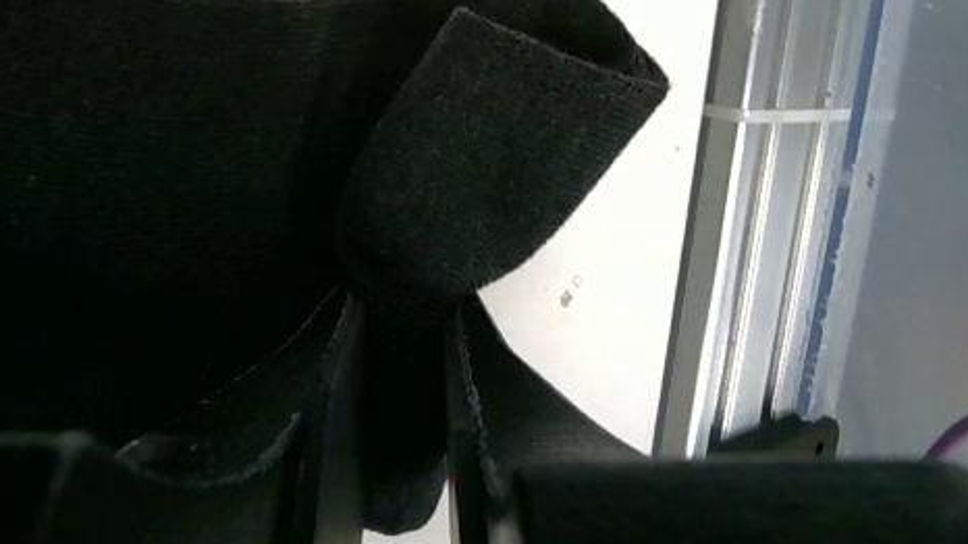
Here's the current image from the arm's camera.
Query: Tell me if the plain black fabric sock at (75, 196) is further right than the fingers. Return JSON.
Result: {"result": false}
